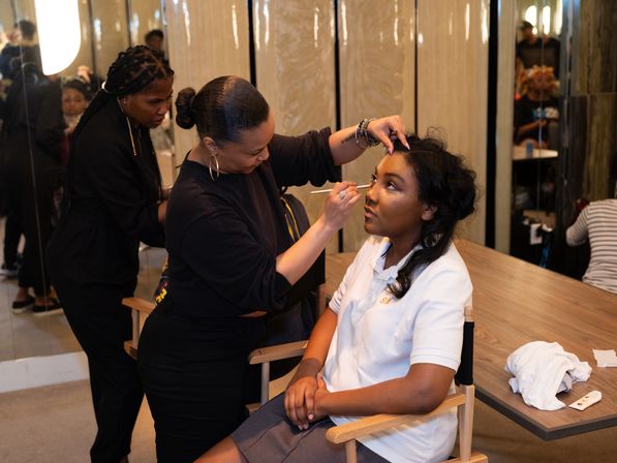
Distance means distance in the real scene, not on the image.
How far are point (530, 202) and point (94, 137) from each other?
2.73m

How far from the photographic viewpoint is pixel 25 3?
3443mm

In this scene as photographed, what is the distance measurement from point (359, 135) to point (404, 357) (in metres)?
0.69

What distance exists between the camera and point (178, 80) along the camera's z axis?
3.65 m

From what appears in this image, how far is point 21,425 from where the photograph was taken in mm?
3366

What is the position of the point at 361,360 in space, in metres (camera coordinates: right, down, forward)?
(0.12, 0.29, 1.90)

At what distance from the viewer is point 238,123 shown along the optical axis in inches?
74.0

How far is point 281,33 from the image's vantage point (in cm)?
376

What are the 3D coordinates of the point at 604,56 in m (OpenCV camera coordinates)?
(1.51, -0.89, 4.35)

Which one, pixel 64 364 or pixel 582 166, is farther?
pixel 582 166

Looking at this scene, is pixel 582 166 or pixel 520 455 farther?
pixel 582 166

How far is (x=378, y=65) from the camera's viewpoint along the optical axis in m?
3.95

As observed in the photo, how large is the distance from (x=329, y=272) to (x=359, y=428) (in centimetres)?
117

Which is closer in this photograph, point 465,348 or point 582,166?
point 465,348

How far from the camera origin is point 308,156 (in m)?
2.33

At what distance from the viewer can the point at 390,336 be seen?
6.08 feet

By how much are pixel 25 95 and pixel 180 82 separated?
0.63m

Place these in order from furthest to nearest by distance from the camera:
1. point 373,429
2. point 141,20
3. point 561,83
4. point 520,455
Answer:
point 561,83 → point 141,20 → point 520,455 → point 373,429

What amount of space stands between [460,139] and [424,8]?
2.19ft

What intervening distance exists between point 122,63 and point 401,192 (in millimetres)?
943

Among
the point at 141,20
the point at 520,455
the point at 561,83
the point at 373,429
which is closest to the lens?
the point at 373,429

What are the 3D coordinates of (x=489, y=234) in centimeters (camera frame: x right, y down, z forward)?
(96, 1, 451)

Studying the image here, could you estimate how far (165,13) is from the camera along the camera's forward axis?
3.59 metres
